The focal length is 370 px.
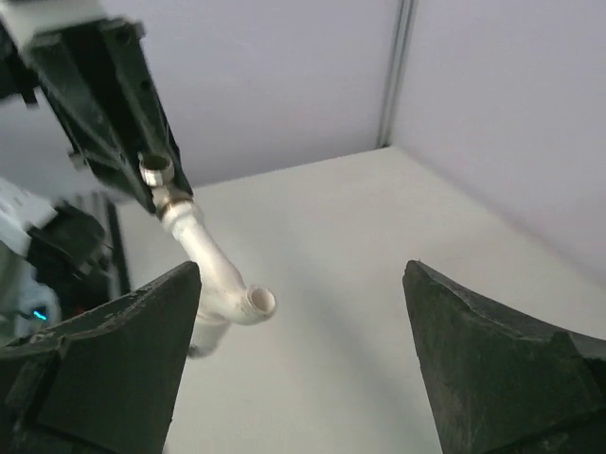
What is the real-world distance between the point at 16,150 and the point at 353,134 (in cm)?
74.7

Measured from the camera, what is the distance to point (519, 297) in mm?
584

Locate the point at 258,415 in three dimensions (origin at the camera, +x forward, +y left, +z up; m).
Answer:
(0.430, 0.056, -0.221)

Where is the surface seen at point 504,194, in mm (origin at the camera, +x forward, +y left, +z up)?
(746, -402, 66)

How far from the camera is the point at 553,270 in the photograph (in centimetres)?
63.3

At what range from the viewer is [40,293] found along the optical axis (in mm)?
554

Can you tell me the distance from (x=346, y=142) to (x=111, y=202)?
596 millimetres

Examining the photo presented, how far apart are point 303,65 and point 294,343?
24.13 inches

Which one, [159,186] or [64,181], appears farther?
[64,181]

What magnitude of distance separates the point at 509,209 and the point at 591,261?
0.549ft

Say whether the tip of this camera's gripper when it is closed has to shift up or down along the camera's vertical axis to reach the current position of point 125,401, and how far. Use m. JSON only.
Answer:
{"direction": "down", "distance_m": 0.024}

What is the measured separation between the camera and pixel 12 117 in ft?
2.106

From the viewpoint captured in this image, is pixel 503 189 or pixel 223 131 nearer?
pixel 503 189

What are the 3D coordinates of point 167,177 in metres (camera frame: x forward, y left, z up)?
(0.239, 0.090, 0.032)

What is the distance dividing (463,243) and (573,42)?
360 millimetres

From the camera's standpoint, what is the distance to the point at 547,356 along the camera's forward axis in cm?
6.4

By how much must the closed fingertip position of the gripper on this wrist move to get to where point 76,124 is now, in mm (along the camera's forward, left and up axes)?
(103, 157, 88)

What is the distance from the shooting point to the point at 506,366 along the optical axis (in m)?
0.076

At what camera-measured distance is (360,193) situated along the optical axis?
0.804m

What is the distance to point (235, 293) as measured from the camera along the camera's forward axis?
0.653 feet

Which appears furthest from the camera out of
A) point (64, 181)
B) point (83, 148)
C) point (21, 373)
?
point (64, 181)

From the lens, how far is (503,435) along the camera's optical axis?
0.260 ft

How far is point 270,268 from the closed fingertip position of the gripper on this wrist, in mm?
474

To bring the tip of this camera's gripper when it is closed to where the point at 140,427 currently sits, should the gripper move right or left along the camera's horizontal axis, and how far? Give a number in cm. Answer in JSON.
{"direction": "left", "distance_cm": 4.1}

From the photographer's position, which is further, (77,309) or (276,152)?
(276,152)

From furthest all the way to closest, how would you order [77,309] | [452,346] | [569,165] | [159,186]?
1. [569,165]
2. [77,309]
3. [159,186]
4. [452,346]

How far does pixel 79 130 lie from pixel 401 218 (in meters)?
0.596
